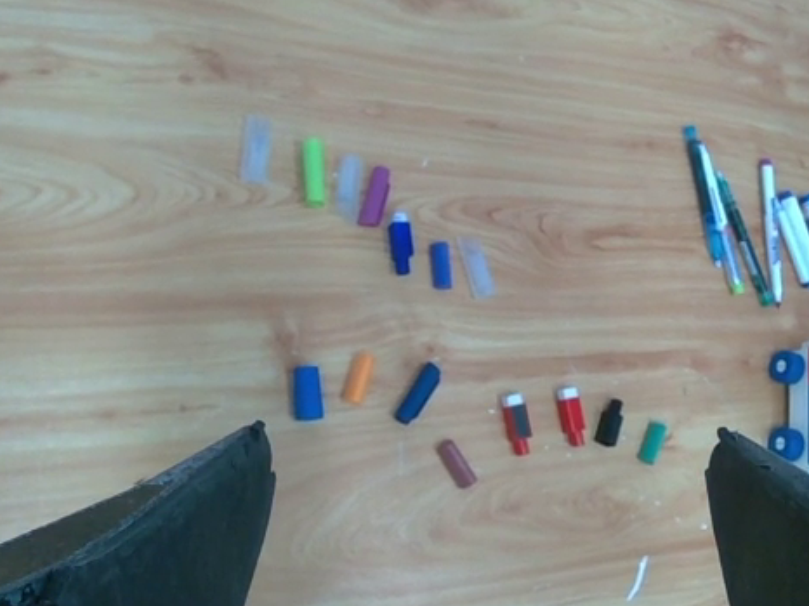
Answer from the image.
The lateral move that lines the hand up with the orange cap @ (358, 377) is 8.5 centimeters to the left.
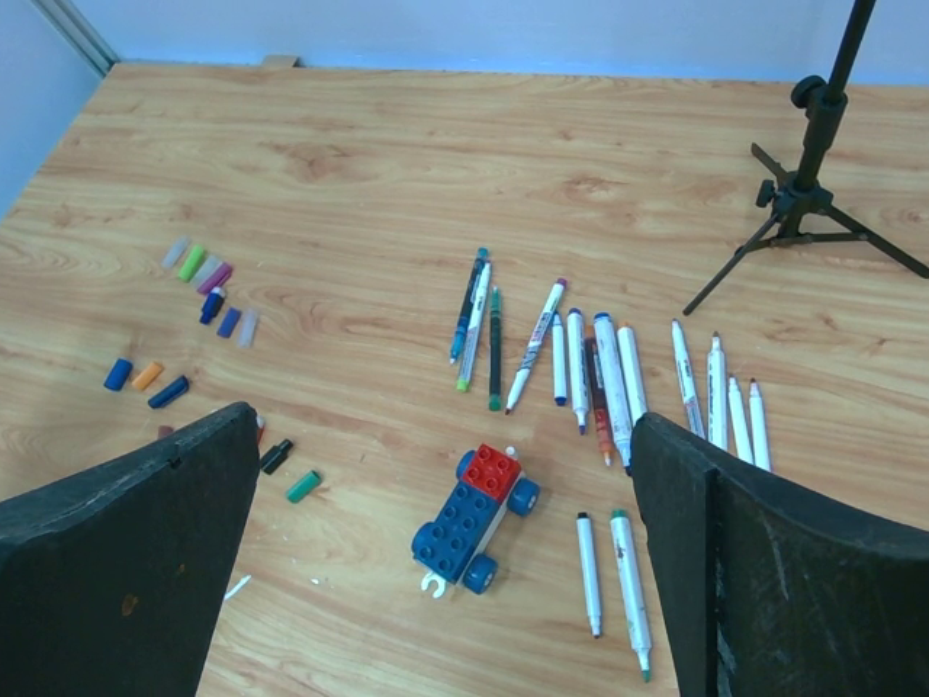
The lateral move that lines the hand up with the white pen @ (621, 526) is 11.5 centimeters to the right.
